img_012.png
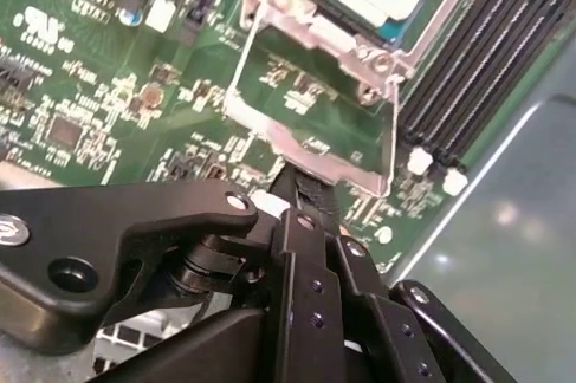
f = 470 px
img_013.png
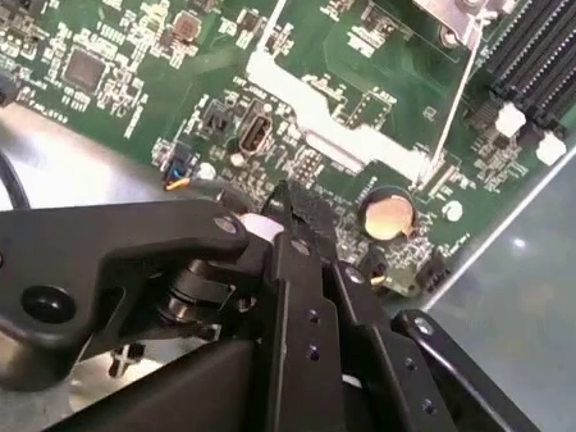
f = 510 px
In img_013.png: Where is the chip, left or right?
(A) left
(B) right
(A)
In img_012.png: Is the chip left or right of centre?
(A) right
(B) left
(B)
